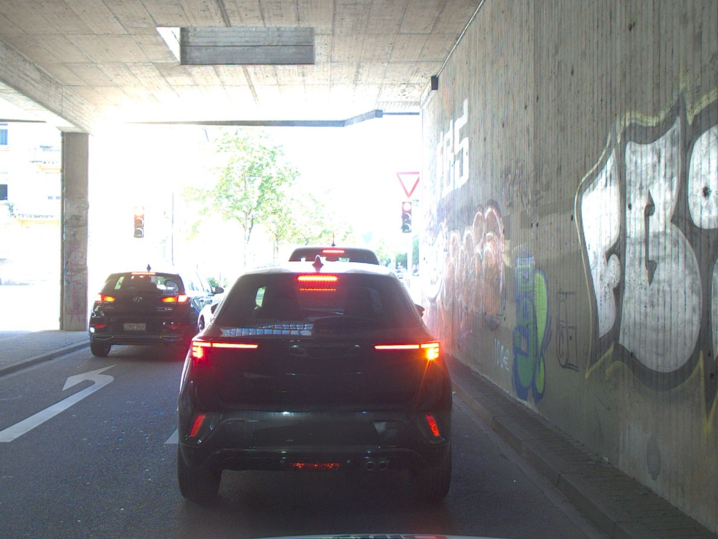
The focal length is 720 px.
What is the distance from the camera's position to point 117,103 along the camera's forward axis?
593 inches

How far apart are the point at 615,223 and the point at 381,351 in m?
2.38

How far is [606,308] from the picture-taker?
566 cm

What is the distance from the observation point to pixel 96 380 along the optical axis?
952cm

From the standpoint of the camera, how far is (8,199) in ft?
153

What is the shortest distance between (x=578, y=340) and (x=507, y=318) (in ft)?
7.64

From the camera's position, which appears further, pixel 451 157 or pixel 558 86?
pixel 451 157

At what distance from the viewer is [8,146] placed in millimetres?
46791

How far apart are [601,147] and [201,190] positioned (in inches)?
2079

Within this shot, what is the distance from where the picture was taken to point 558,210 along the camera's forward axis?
6889mm

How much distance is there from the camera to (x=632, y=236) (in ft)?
17.1

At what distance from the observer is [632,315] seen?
5180mm

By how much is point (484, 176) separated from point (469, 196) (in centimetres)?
102

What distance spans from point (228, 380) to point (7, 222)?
4780cm

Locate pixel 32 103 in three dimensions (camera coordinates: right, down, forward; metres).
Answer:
(-5.66, -2.73, 12.50)

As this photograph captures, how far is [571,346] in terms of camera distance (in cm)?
649

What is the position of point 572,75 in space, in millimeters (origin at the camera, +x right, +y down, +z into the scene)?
(1896, -1642, 6456)

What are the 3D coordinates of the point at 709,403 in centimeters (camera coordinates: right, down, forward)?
(202, 73, 421)

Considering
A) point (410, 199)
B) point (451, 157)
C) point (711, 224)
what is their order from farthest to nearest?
point (410, 199), point (451, 157), point (711, 224)

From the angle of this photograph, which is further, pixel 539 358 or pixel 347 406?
pixel 539 358

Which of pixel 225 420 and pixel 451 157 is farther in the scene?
pixel 451 157

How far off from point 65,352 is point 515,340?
25.3ft

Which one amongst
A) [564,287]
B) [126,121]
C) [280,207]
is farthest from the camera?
[280,207]
